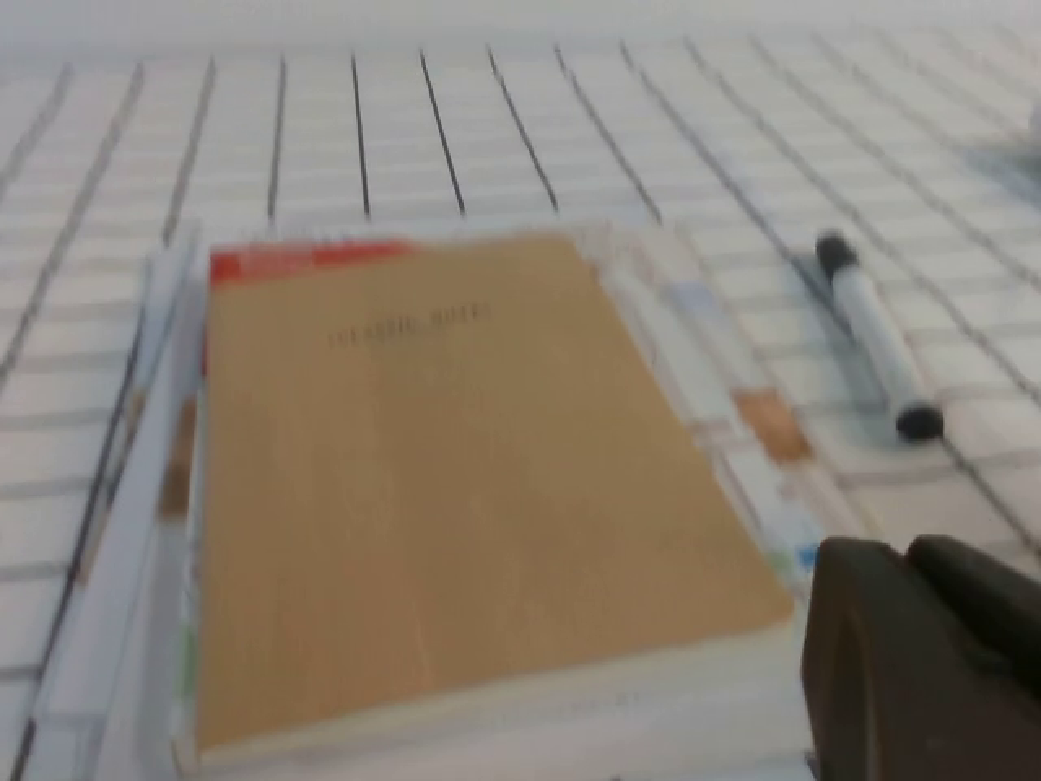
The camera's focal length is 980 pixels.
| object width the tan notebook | 0.13 metres |
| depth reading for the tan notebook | 0.26 metres |
